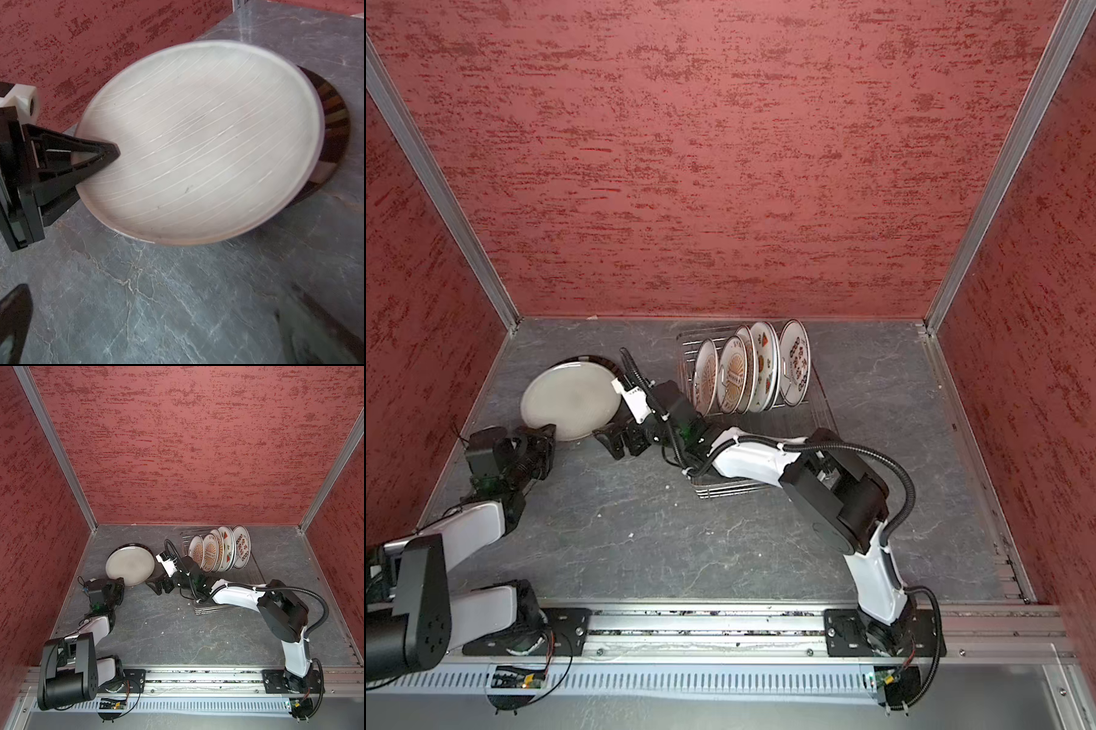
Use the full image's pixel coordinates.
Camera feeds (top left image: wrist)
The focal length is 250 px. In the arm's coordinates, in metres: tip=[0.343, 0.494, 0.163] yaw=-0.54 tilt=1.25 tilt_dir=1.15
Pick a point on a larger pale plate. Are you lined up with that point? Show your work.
Larger pale plate: at (199, 164)
Going straight down, the gripper lands at: (210, 357)
Gap right in the image ≈ 0.024 m (measured in the arm's xy plane; from this camera angle, the point appears left of the landing spot)
Gap up in the image ≈ 0.104 m
Image right, in the arm's axes = (cos(yaw), sin(yaw)) = (cos(-0.54), sin(-0.54)) = (0.858, -0.514)
Image up, in the arm's axes = (-sin(yaw), cos(yaw)) = (0.514, 0.858)
Move = gap right * image right + gap up * image up = 0.024 * (0.858, -0.514) + 0.104 * (0.514, 0.858) = (0.074, 0.077) m
New position = tip + move = (0.343, 0.494) + (0.074, 0.077) = (0.417, 0.571) m
Distance to move = sqrt(0.074^2 + 0.077^2) = 0.107 m
Lined up (within 0.02 m)? 0.107 >= 0.02, so no
